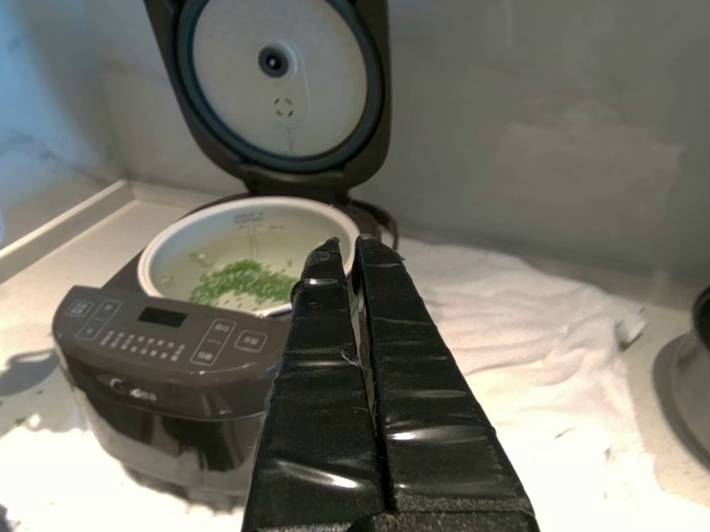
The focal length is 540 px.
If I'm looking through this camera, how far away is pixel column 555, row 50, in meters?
0.680 m
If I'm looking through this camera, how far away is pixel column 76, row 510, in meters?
0.517 m
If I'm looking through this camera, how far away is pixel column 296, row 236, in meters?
0.692 m
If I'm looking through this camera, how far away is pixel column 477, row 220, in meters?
0.835 m
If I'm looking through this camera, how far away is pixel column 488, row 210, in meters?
0.819 m
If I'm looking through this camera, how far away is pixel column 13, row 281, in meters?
0.858 m
